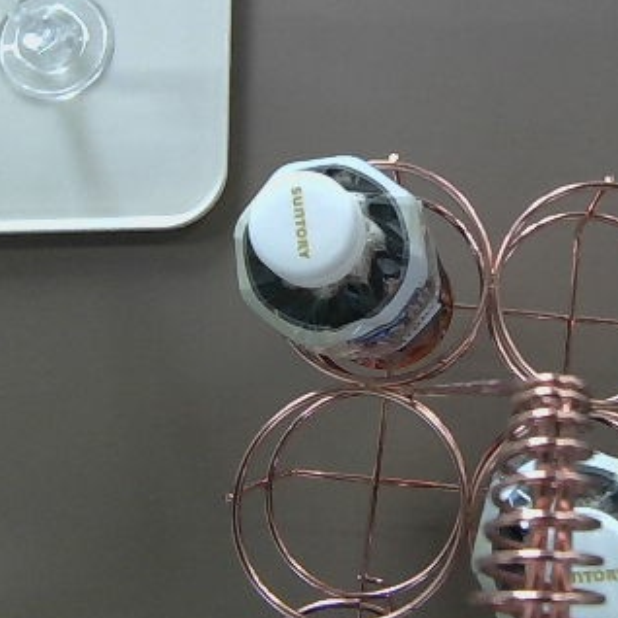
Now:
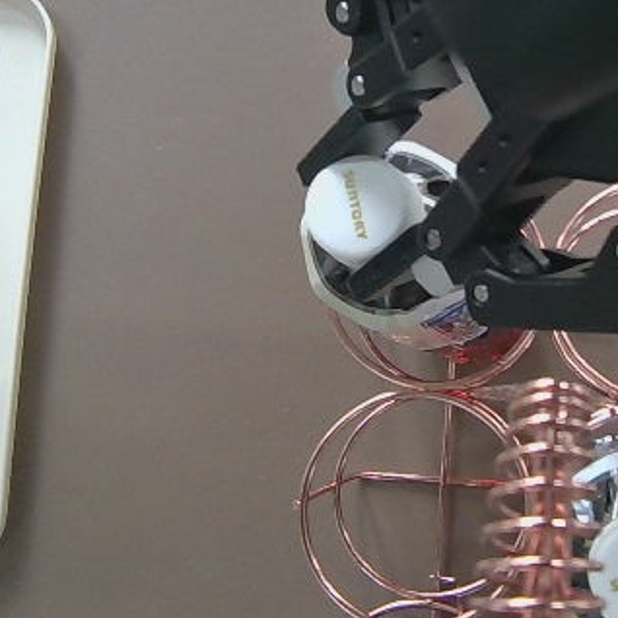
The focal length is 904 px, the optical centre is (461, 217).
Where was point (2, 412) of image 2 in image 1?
[217, 93]
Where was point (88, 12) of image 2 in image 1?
out of view
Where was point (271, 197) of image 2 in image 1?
out of view
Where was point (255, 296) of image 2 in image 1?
out of view
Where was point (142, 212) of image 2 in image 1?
out of view
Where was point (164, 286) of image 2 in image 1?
out of view
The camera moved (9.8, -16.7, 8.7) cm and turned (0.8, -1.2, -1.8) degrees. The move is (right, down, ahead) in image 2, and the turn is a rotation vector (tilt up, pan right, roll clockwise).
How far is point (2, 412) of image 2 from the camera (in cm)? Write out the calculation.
Same point in image 1: (217, 93)
Lens distortion: small
With the camera's turn undone = (217, 93) rotated by (-0.8, 1.2, 1.8) degrees = (241, 99)
Disparity in y = 99 − 412 = -313 px
Pixels from centre = 99 − 217 = -118 px
Depth = (focal length × move down − pixels from centre × move ahead) ÷ disparity = (904 × (-16.7) − (-118) × 8.7) ÷ (-313) = (-15096.8 − (-1026.6)) ÷ (-313) = -14070.2 ÷ (-313) = 45.0 cm
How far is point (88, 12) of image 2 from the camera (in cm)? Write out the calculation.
Same point in image 1: out of view, so can't triangulate
Estimated depth ≈ 49.1 cm
